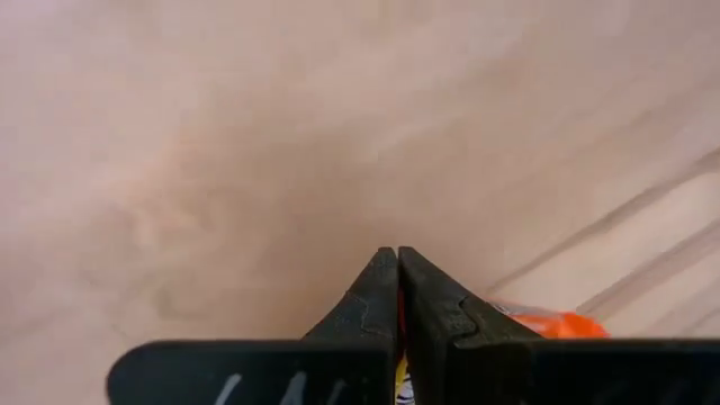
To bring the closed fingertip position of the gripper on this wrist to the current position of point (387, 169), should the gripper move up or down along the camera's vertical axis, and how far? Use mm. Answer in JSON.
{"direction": "up", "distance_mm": 36}

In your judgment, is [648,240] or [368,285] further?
[648,240]

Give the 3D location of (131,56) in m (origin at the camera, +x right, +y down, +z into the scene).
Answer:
(-0.083, -0.054, 0.129)

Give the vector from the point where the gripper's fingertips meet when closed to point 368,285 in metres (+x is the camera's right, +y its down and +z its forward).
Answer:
(-0.009, -0.002, -0.030)

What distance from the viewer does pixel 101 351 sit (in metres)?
0.150

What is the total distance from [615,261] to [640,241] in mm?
20

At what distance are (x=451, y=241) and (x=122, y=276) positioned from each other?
0.147 metres

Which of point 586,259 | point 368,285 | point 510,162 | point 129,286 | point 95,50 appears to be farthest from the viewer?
point 586,259

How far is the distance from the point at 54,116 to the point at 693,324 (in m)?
0.378

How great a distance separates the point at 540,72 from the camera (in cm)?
17.4

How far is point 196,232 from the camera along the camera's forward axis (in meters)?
0.149

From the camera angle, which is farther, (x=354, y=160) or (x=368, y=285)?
(x=354, y=160)

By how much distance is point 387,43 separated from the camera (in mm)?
152

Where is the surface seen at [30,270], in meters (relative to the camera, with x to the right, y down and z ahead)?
(-0.126, 0.024, 0.136)

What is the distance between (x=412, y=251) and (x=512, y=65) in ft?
0.379

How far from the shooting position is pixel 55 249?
0.449 ft

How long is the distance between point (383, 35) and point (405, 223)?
8.3 cm

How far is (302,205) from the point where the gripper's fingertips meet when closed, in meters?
0.064

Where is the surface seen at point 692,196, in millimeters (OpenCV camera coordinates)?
(203, -6, 222)

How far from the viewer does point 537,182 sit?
0.618ft

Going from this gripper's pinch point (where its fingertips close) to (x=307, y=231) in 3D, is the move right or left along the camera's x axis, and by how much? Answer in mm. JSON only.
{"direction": "left", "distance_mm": 35}

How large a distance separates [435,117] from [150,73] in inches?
4.57

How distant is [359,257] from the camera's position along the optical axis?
17.1cm

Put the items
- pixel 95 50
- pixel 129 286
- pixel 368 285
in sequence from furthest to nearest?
pixel 129 286, pixel 95 50, pixel 368 285

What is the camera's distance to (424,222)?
17.6 centimetres

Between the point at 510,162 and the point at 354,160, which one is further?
the point at 510,162

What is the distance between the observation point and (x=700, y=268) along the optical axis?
0.239 metres
